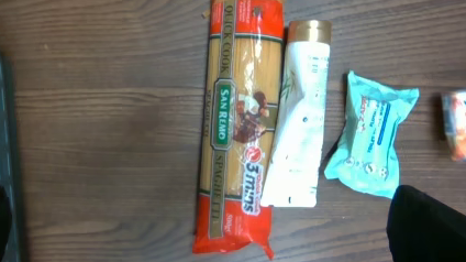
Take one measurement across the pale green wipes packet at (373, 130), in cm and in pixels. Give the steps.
Physical span: about 12.4 cm
Edge pixels: (358, 191), (384, 86)
Apparent span = sqrt((384 - 358)^2 + (191 - 86)^2) = 108 px
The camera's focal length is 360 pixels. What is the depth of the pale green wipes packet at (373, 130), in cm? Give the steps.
Depth = focal length * physical span / apparent span = 360 * 12.4 / 108 = 41.3 cm
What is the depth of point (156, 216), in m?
0.434
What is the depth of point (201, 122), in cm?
43.9
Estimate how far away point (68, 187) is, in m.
0.442
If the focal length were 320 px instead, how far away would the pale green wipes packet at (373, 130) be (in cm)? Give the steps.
Depth = focal length * physical span / apparent span = 320 * 12.4 / 108 = 36.7 cm
